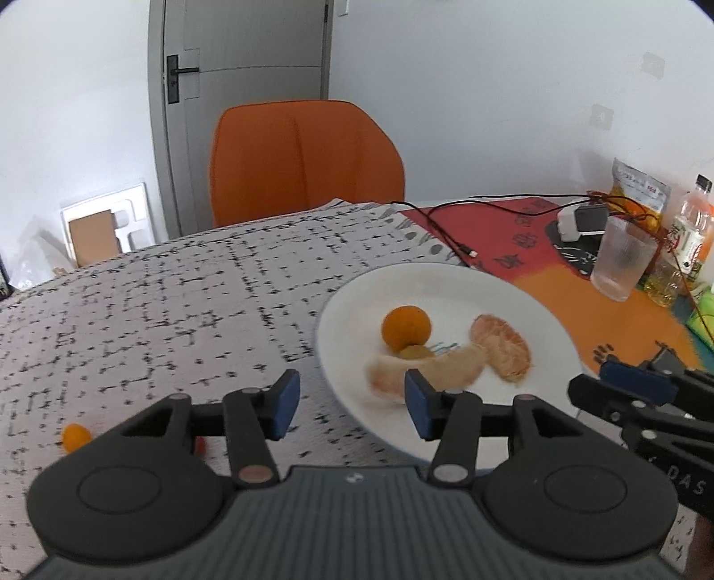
The width across the large round orange at (407,325) works out to 38 mm.
The camera's distance to the large round orange at (407,325) comes out to 243 mm.
